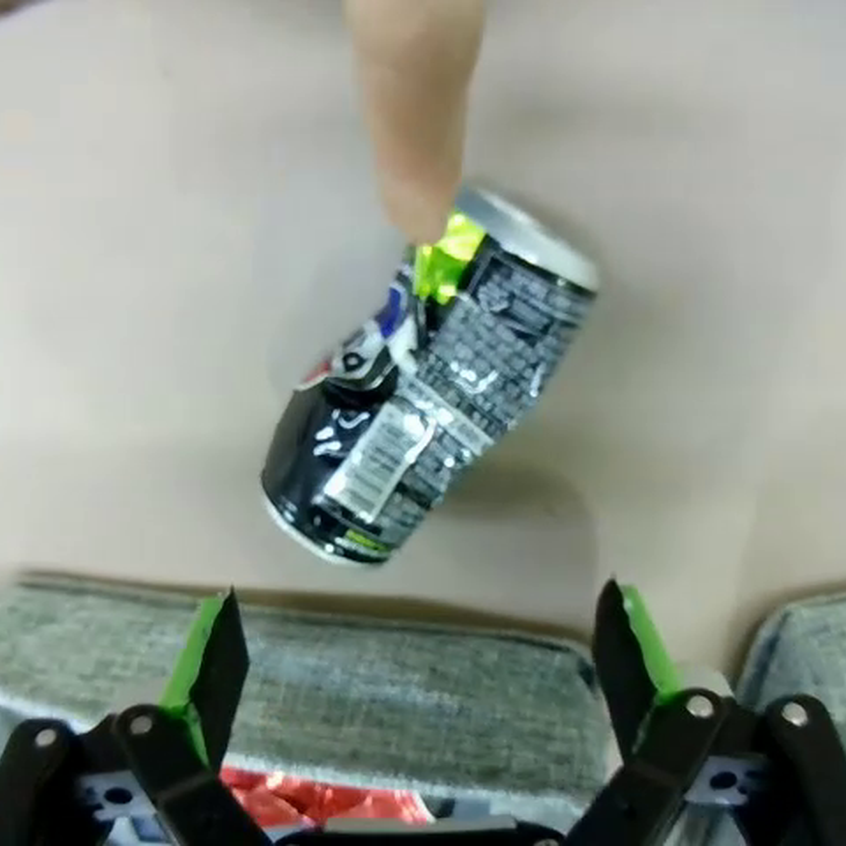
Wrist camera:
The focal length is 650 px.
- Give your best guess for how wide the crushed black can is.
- Looks like 0.051 metres.
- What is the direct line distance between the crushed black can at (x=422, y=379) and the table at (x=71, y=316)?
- Around 0.147 metres.
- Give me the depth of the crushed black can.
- Depth: 0.174 metres.
